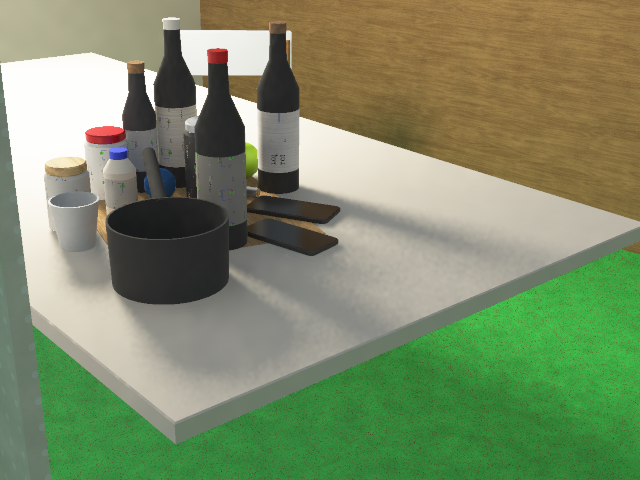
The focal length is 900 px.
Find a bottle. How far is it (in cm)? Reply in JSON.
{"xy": [222, 149], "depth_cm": 132.5}
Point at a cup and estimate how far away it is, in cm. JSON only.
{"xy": [75, 220], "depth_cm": 135.1}
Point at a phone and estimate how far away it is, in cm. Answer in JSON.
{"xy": [293, 209], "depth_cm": 153.7}
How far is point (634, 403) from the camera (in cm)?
250.4
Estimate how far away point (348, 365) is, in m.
1.113
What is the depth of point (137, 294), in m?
1.212
